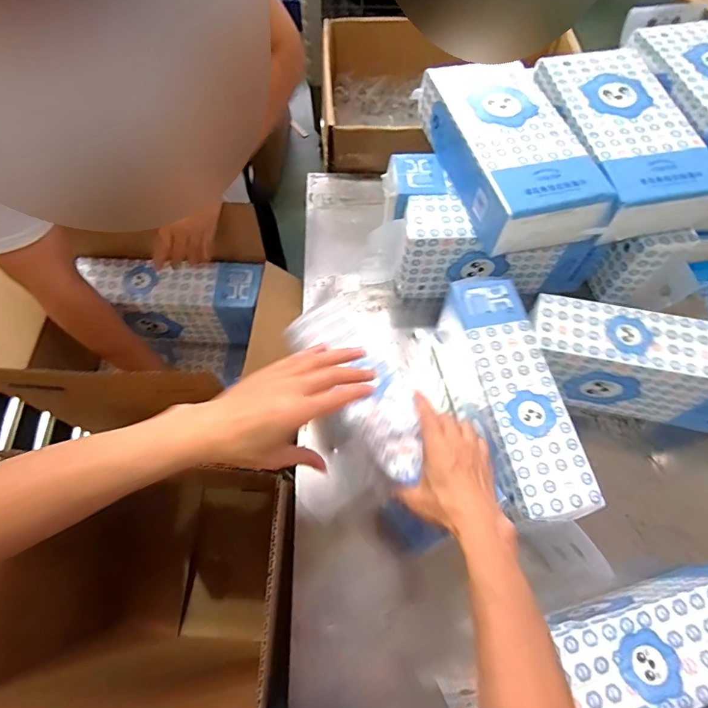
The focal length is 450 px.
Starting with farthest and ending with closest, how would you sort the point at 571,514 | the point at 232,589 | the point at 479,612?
the point at 232,589, the point at 571,514, the point at 479,612

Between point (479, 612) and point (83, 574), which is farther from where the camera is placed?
point (83, 574)

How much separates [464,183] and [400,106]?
662mm

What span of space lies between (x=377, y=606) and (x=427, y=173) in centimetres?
66.4

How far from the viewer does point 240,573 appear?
89.0 centimetres

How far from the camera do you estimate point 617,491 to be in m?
0.703

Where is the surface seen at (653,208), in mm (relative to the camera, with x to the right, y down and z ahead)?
(419, -204, 626)

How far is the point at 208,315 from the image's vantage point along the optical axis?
2.745 ft

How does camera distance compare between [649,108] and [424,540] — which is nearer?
[424,540]

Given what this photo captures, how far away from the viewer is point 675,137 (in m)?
0.669

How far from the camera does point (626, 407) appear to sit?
28.23 inches

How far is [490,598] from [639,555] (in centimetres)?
43.2

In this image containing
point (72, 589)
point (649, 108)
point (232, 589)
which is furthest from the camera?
point (232, 589)

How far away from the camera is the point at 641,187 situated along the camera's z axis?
62.7 centimetres

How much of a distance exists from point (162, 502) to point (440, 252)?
695mm

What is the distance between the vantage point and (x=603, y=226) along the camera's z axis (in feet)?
2.120

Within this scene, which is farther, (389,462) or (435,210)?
(435,210)

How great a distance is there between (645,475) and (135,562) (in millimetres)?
890

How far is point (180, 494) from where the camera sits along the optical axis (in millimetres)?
894

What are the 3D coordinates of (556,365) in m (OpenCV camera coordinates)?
(0.287, 0.017, 0.636)

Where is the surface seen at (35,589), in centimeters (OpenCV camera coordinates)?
(-52.1, 38.5, 75.0)

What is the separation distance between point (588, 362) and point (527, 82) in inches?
19.27

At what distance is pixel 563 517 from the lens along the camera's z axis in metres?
0.511
